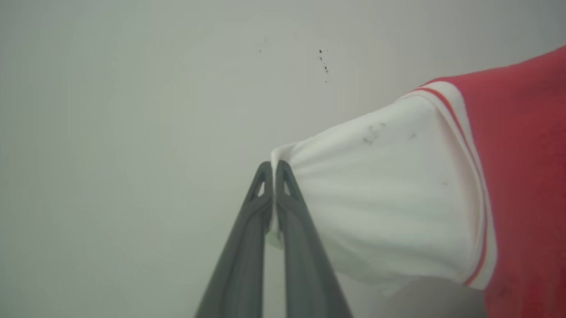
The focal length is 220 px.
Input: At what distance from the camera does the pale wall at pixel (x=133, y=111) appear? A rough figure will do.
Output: 0.37 metres.
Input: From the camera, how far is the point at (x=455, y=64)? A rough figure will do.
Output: 0.36 metres.
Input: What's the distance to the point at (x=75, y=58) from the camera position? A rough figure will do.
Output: 0.35 metres.
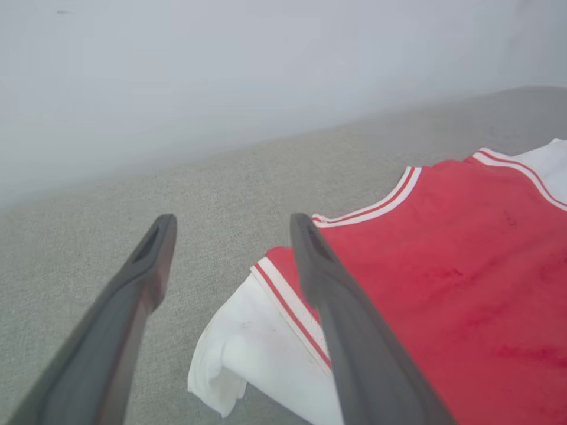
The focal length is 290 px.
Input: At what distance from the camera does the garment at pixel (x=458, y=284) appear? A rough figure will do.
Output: 0.24 metres.
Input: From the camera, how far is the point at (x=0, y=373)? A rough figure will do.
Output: 0.18 metres.
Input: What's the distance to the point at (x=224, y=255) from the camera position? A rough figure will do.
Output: 0.26 metres.
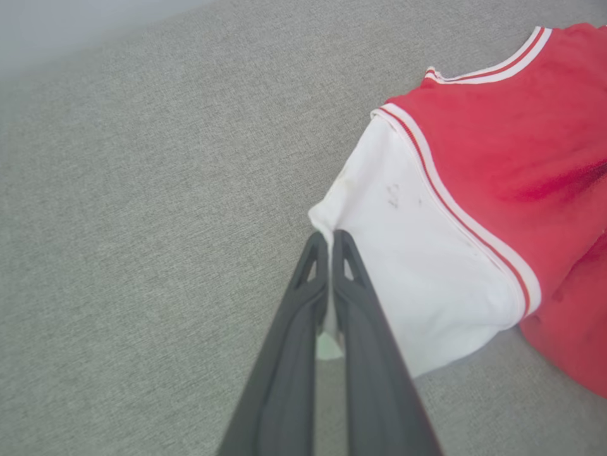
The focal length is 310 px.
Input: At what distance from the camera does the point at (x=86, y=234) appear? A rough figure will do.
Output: 0.22 metres.
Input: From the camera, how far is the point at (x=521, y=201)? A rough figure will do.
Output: 0.19 metres.
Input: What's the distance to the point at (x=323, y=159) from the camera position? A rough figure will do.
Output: 0.22 metres.
